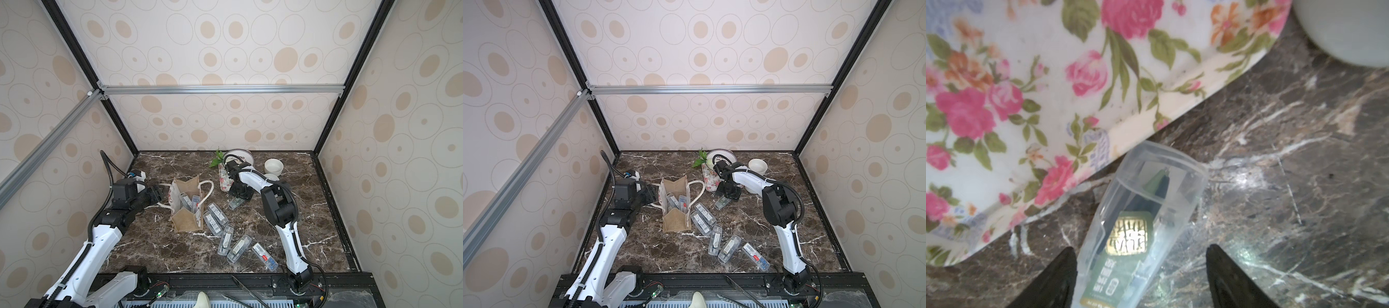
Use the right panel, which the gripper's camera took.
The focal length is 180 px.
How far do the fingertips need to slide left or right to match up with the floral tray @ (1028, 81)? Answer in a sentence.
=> Compared with the fingertips, the floral tray @ (1028, 81) sits off to the side by 54 mm left.
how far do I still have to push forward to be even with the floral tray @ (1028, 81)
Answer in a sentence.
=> In the pointing direction, the distance still to close between the jaws and the floral tray @ (1028, 81) is 24 mm.
